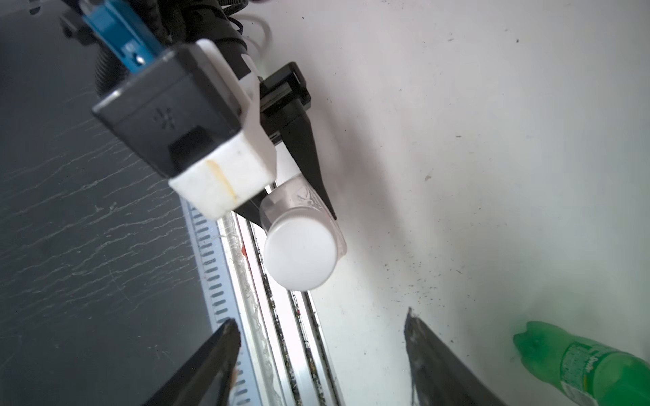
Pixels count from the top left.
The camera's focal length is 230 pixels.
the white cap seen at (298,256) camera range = 117 millimeters
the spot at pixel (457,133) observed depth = 351 millimeters
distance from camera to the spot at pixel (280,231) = 115 millimeters
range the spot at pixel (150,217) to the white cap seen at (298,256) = 322 millimeters
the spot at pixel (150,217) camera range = 331 millimeters
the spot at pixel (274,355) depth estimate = 307 millimeters
